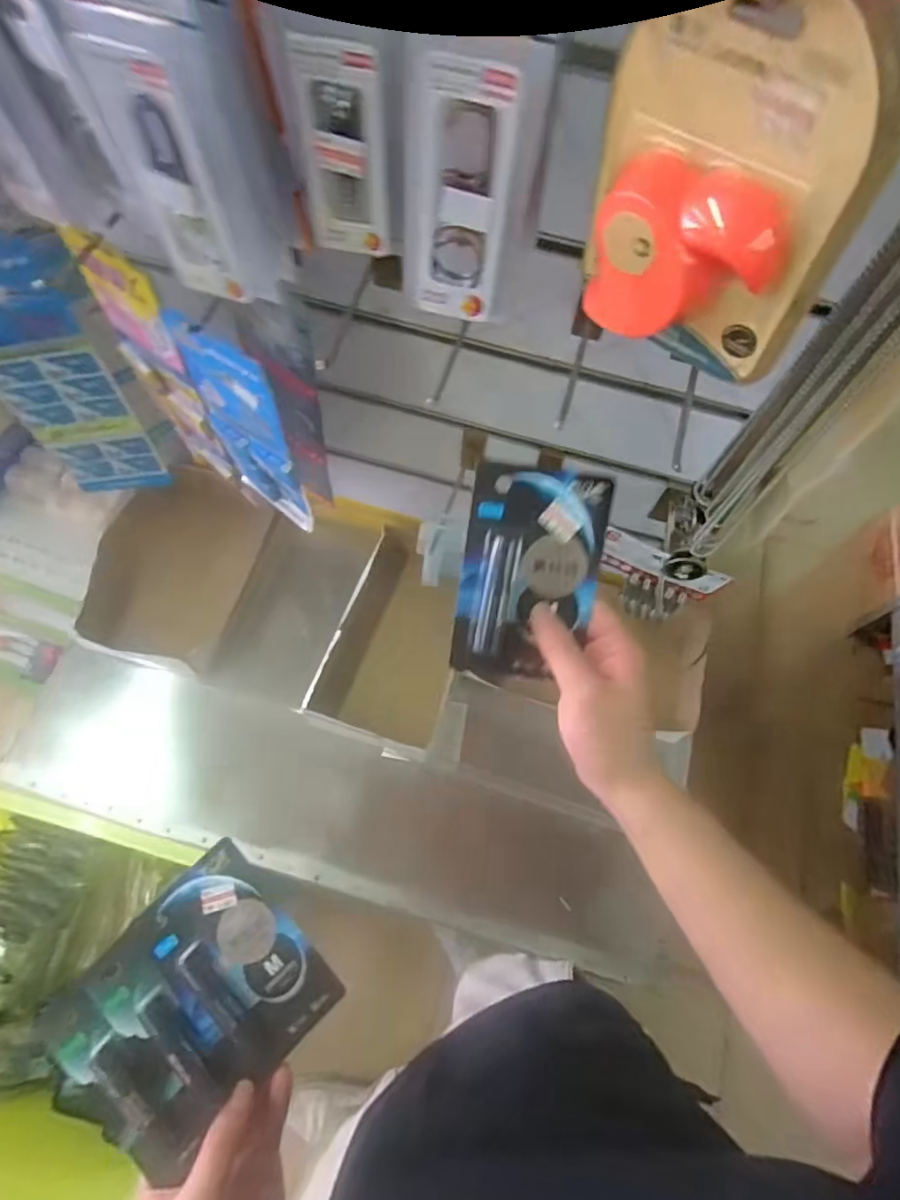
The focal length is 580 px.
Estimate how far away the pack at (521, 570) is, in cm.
35.9
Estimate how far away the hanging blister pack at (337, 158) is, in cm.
28.4
